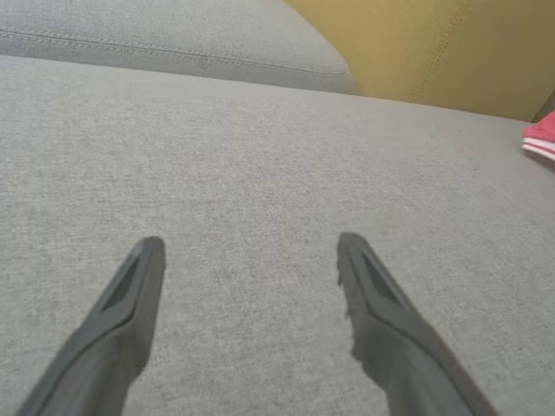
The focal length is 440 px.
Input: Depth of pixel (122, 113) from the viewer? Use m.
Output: Somewhere near 0.258 meters.
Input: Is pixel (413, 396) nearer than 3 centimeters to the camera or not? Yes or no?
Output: no
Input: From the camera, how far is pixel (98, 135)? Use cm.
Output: The camera is 22.9 centimeters from pixel (98, 135).
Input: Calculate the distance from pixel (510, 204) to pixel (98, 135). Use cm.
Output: It comes to 27.0 centimeters.
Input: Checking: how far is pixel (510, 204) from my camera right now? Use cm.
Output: About 30.9 centimeters from the camera.
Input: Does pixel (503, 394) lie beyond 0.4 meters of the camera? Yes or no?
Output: no
